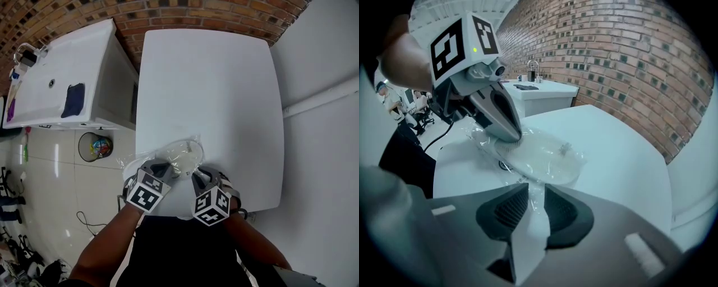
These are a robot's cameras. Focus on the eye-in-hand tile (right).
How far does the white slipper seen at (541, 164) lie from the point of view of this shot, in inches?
5.7 inches
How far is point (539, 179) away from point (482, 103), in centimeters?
13.6 centimeters
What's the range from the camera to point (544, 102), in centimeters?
51.9 centimeters
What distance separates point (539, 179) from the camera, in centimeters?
12.9 centimeters
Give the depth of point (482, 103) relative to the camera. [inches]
3.6 inches
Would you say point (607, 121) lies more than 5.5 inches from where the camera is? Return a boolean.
True
